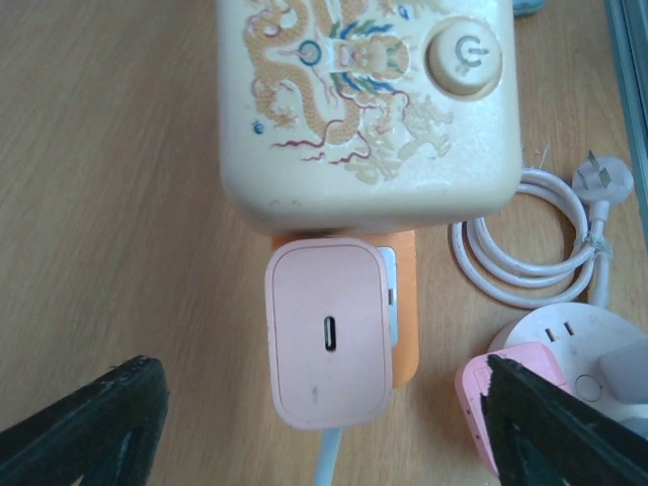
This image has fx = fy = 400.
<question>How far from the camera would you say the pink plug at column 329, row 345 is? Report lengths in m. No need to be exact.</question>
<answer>approx. 0.09 m</answer>
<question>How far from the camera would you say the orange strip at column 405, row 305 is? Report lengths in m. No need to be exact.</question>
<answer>approx. 0.13 m</answer>
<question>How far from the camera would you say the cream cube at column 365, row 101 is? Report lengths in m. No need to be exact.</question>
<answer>approx. 0.07 m</answer>
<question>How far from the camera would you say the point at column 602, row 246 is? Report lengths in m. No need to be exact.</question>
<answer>approx. 0.27 m</answer>
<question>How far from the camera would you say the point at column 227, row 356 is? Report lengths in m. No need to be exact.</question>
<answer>approx. 0.27 m</answer>
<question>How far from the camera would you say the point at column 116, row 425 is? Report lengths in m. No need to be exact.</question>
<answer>approx. 0.08 m</answer>
